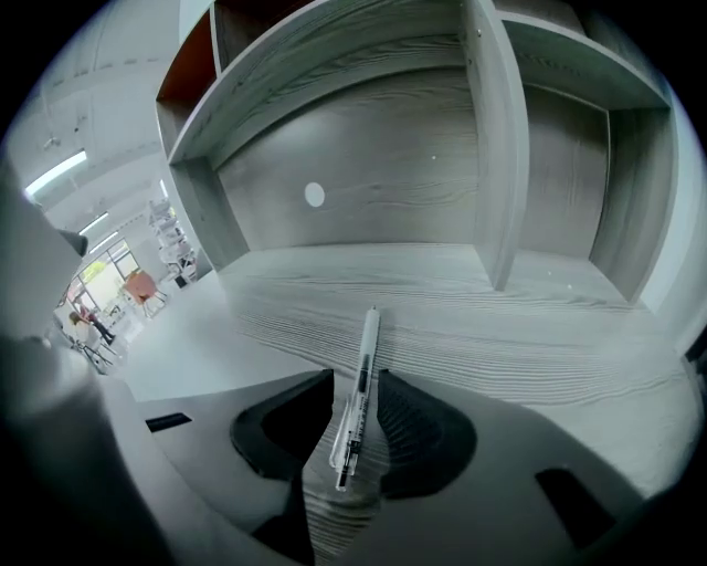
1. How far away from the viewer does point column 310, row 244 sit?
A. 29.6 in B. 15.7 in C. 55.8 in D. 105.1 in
B. 15.7 in
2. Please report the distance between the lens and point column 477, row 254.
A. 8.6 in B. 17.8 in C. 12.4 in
A. 8.6 in
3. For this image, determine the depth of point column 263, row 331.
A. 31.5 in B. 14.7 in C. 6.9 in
C. 6.9 in
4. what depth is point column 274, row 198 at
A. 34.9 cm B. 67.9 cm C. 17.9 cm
A. 34.9 cm
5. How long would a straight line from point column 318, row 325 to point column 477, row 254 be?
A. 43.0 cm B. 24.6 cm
B. 24.6 cm
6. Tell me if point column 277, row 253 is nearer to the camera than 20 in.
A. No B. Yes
B. Yes
